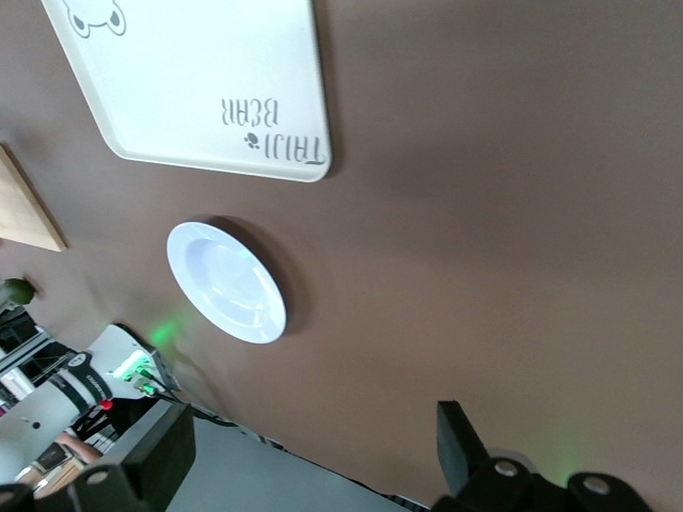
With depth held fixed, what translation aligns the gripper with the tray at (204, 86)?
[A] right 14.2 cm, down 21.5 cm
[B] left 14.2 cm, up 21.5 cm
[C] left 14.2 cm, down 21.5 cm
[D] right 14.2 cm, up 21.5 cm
B
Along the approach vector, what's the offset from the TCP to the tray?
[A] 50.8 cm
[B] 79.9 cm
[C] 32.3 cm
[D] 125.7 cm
C
